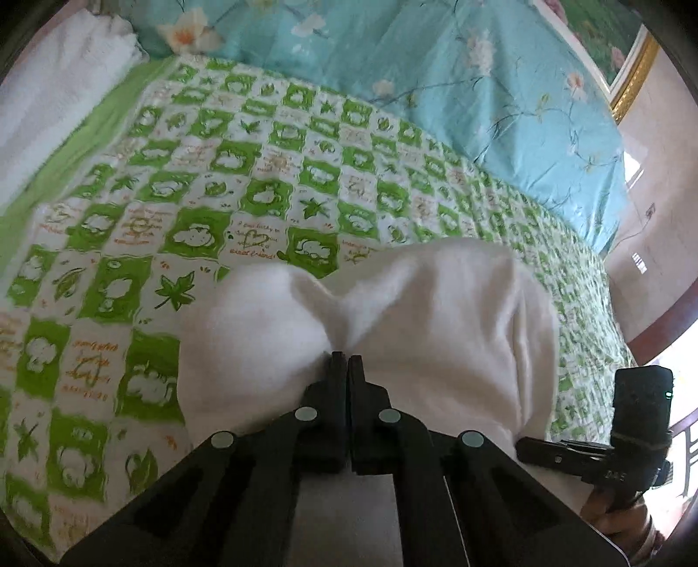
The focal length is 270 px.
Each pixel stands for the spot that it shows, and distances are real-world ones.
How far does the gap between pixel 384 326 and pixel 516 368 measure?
4.31 inches

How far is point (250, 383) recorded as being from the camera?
9.9cm

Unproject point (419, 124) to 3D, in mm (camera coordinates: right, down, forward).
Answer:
(119, -261, 347)

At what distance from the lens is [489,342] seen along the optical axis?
15.2 cm

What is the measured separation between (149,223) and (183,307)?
0.070 meters

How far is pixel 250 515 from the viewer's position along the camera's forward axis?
42mm

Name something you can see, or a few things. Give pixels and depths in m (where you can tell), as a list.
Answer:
- white fleece garment (436,314): 0.146 m
- turquoise floral quilt (414,70): 0.275 m
- green-and-white checked bedsheet (183,210): 0.158 m
- white towel (52,87)

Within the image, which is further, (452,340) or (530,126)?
(530,126)

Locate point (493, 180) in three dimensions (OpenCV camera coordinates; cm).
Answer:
(26.5, -19.9, 39.4)

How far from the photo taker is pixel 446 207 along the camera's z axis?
301 millimetres

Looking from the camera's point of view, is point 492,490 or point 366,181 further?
point 366,181

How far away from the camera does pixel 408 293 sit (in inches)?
5.81

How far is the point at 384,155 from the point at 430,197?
0.077 m

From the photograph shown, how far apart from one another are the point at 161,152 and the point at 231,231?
0.406 feet

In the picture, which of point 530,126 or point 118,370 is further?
point 530,126

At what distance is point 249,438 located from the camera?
0.224 feet

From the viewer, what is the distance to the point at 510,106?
30.4cm

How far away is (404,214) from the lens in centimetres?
26.2
